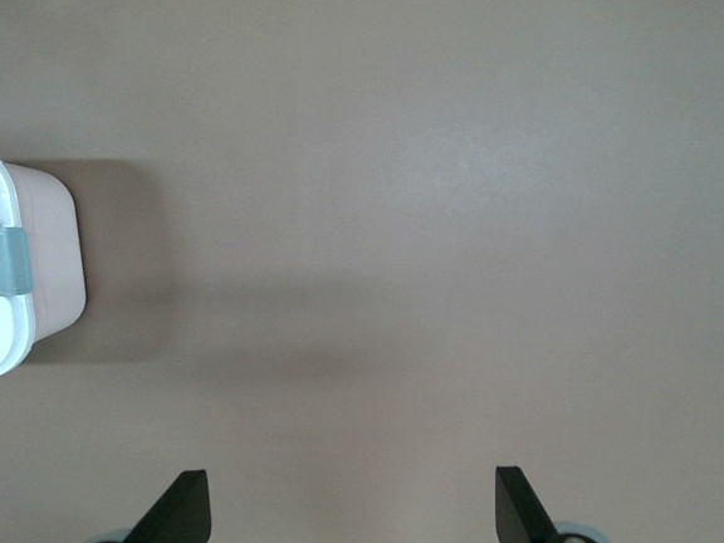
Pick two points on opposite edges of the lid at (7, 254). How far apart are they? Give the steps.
Physical size ≈ 19.5 cm
Opposite edges: (7, 174), (7, 371)
Size in the image = 371 - 174 = 197 px
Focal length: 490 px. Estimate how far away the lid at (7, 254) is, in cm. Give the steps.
Distance = focal length * physical size / size in the image = 490 * 19.5 / 197 = 48.5 cm
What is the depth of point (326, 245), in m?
0.602
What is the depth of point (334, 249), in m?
0.603
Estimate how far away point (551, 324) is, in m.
0.614
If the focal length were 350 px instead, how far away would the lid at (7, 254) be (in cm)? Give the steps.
Distance = focal length * physical size / size in the image = 350 * 19.5 / 197 = 34.6 cm
